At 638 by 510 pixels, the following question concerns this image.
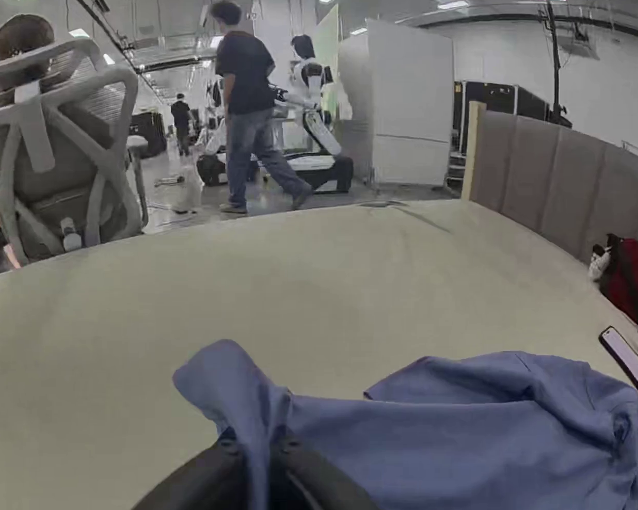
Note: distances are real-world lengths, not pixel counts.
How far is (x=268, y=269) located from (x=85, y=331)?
1.061 ft

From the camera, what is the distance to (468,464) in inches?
6.74

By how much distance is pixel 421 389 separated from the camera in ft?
0.93

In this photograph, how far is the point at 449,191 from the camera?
3.12 meters

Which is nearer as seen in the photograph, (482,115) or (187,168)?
(482,115)

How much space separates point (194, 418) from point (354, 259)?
404 millimetres

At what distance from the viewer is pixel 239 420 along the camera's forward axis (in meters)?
0.09

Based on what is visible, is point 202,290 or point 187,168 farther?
point 187,168

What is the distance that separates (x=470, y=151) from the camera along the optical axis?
99.6 cm

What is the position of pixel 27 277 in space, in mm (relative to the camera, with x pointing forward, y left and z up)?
(468, 699, -23)

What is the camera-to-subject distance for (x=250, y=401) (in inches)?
4.15

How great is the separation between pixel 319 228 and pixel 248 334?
0.39 metres

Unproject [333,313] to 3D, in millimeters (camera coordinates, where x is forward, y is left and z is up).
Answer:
(408, -21, -81)

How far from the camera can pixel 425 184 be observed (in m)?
3.15

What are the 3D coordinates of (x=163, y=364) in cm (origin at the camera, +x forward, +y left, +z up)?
(29.5, 18.2, -12.8)

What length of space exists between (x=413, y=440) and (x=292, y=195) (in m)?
2.55

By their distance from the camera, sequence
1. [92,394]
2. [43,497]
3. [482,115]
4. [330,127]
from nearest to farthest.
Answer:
[43,497] → [92,394] → [482,115] → [330,127]

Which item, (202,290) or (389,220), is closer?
(202,290)

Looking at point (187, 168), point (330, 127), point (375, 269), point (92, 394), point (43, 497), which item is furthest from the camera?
point (187, 168)

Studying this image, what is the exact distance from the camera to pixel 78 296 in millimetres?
411

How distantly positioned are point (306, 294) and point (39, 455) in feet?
1.36

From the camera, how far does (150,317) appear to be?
0.37 meters

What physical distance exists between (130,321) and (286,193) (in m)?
2.48
